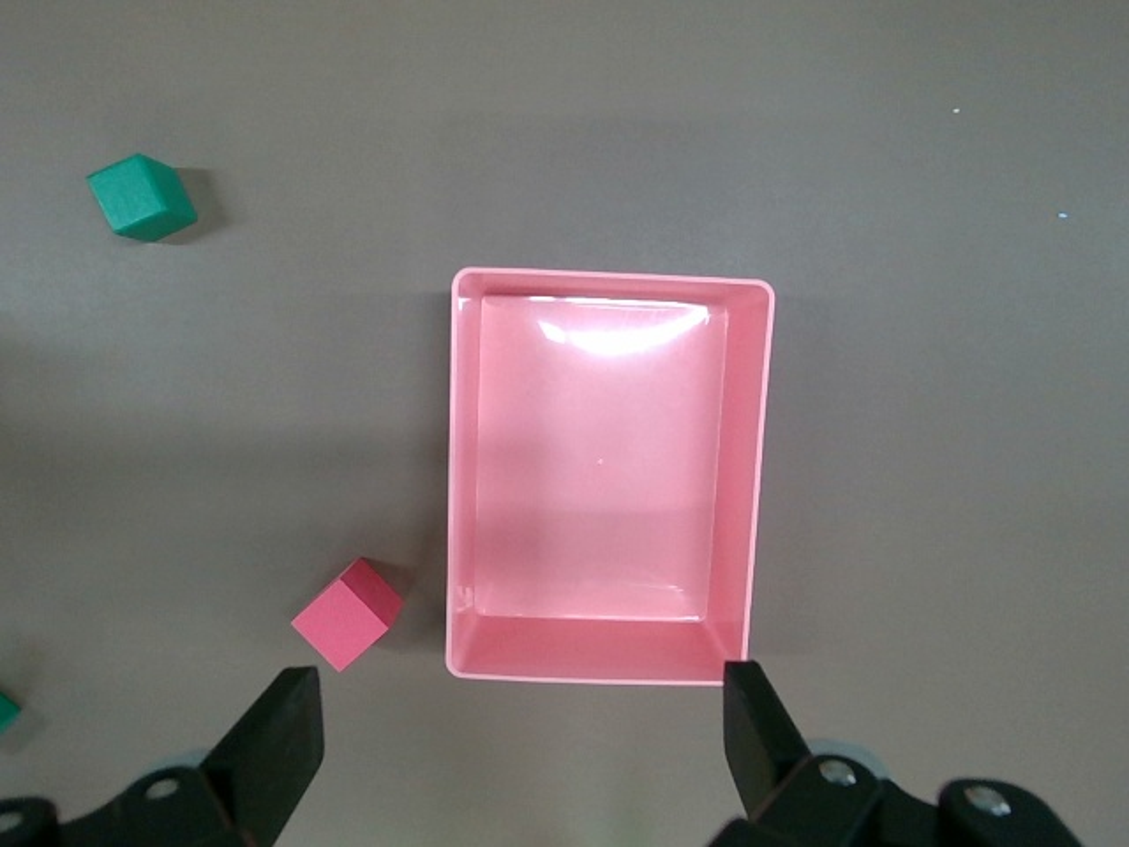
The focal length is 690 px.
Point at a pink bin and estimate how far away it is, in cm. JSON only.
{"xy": [609, 389], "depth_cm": 61.2}
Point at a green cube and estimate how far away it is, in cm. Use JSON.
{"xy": [138, 193], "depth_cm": 53.7}
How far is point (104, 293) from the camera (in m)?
0.598
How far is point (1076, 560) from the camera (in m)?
0.640
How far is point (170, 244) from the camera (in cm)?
59.3
